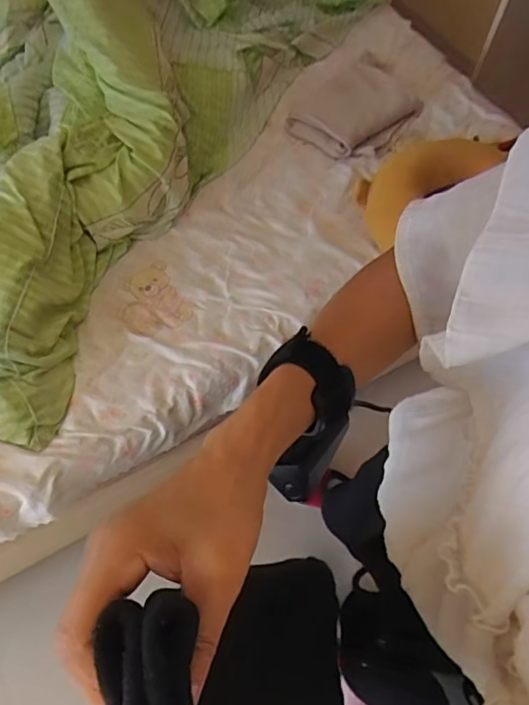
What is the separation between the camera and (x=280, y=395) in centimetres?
28.5

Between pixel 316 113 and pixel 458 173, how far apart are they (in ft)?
1.034

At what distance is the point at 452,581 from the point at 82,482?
664mm

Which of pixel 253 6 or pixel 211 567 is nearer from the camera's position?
pixel 211 567

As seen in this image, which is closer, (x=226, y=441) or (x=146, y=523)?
(x=146, y=523)

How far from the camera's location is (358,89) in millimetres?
1049

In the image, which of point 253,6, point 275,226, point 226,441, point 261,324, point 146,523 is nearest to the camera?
point 146,523

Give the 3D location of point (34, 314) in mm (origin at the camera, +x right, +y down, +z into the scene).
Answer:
(-362, -58, 836)

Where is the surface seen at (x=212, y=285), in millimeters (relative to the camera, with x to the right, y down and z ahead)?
(-92, -116, 947)

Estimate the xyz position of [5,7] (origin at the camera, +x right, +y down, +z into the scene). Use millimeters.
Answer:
(-499, -661, 1036)

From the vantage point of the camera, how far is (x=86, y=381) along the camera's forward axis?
0.860 m

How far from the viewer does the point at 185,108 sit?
3.319 feet

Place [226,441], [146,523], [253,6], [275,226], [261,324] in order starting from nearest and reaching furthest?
[146,523], [226,441], [261,324], [275,226], [253,6]

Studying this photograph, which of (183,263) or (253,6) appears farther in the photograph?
(253,6)

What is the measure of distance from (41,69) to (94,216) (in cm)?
37.5

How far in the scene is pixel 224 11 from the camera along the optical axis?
3.652ft

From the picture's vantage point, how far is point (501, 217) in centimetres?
25.4

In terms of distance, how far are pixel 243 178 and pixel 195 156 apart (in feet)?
0.335

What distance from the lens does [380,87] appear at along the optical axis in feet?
3.517

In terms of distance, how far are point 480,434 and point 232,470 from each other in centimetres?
16.1

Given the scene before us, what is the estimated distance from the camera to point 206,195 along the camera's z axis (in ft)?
3.345

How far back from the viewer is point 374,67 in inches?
46.91

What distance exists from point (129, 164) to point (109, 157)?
0.128 feet
